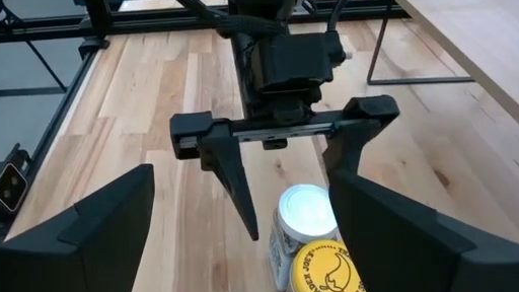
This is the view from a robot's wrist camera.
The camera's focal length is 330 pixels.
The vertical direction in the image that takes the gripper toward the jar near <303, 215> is down.
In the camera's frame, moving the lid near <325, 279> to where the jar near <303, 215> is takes 0.00 meters to the left, 0.03 meters up and 0.04 meters forward.
